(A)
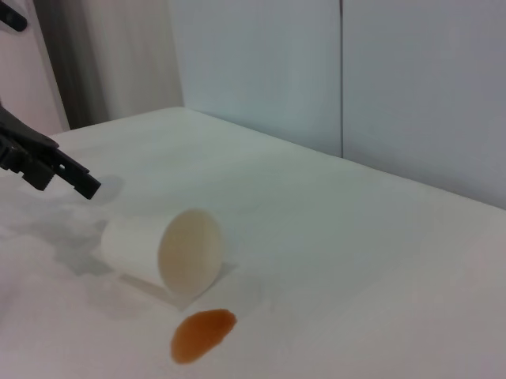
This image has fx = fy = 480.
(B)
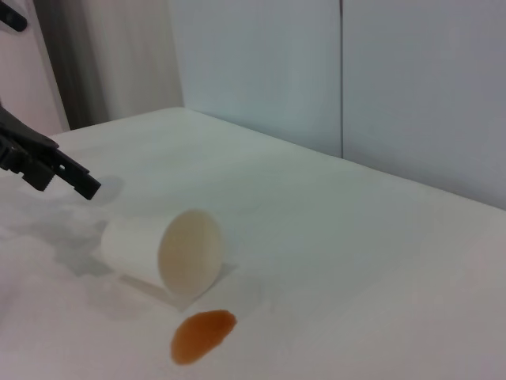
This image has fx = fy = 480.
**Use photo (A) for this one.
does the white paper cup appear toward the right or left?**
left

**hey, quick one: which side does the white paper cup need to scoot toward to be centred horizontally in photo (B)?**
right

